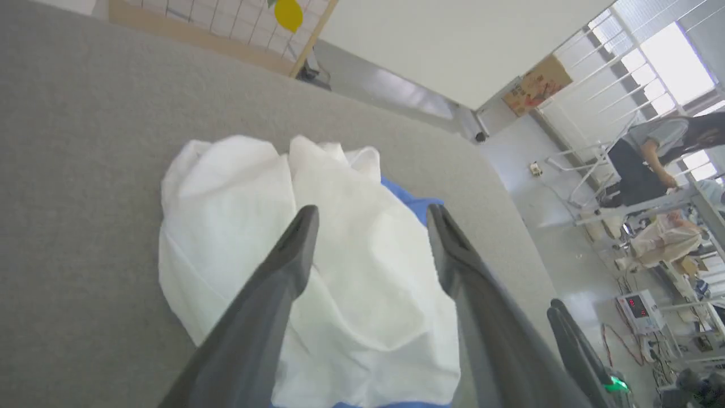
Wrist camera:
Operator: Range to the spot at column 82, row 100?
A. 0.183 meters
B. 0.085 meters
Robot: A
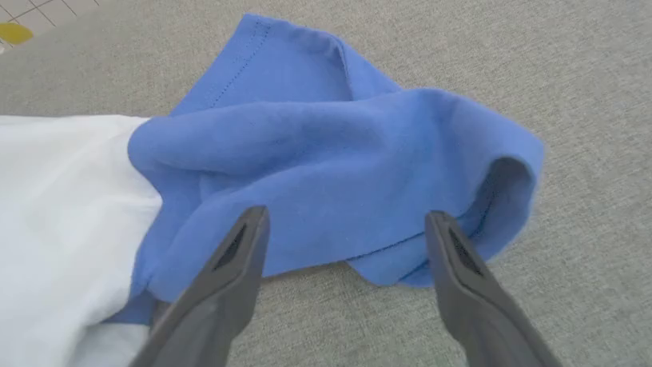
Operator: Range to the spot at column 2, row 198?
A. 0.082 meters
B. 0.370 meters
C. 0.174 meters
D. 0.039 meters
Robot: C
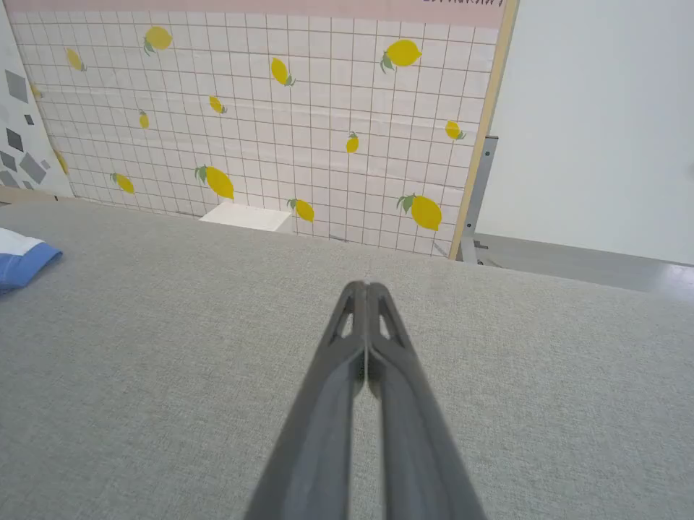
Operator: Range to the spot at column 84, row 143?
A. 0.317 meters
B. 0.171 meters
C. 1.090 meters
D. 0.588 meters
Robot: C
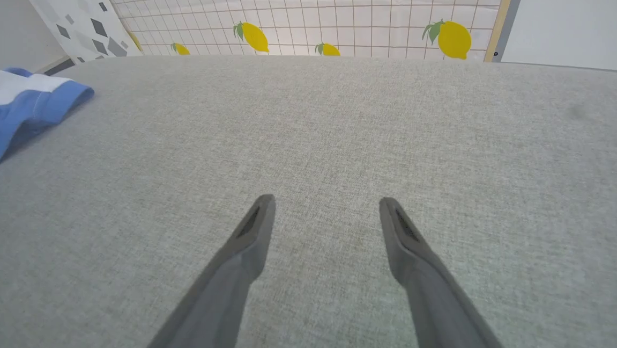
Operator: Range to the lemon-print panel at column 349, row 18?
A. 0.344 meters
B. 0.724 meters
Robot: B
